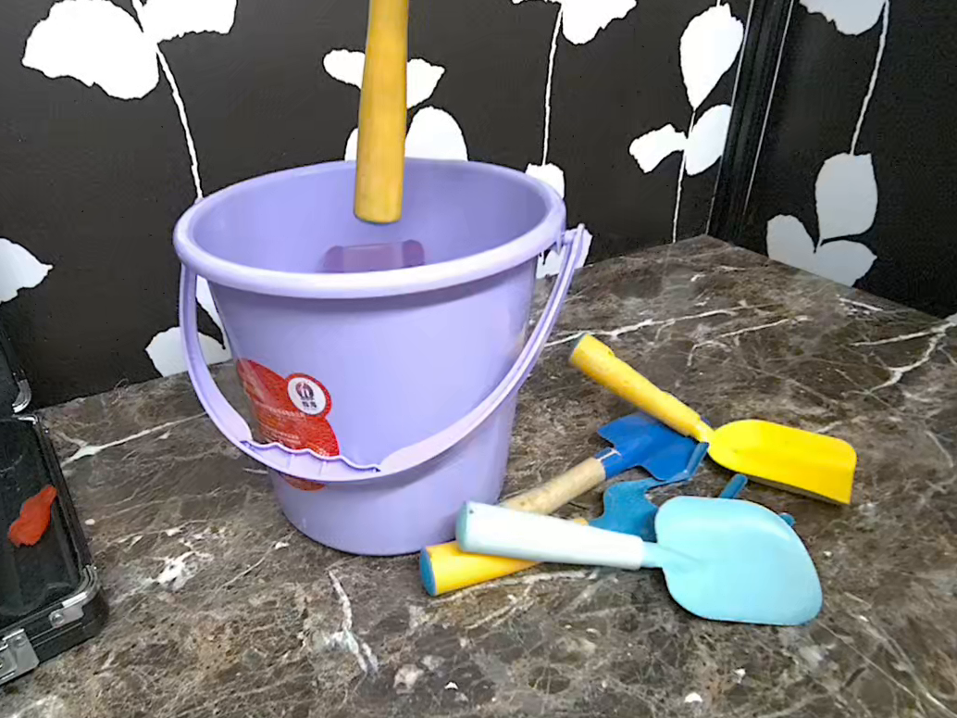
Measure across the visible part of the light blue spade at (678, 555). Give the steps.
Real size ≈ 20.2 cm
Edge pixels: (458, 536), (814, 567)
Size in the image = √((814 - 458)² + (567 - 536)²) = 357 px
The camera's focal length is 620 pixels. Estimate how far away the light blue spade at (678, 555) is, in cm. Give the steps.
Distance from the camera = focal length × real size / size in the image = 620 × 20.2 / 357 = 35.1 cm
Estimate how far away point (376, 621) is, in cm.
34.2
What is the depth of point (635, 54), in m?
0.693
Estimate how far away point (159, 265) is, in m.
0.562
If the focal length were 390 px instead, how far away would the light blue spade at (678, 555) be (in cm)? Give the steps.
Distance from the camera = focal length × real size / size in the image = 390 × 20.2 / 357 = 22.1 cm
